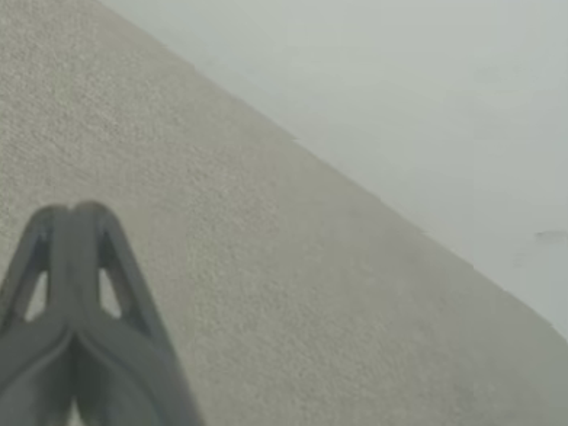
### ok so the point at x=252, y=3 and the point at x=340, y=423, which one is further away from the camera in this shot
point at x=252, y=3

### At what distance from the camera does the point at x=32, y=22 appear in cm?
34.8

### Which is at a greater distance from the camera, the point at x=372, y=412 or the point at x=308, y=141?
point at x=308, y=141

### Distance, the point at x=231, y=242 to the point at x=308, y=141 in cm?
43.8

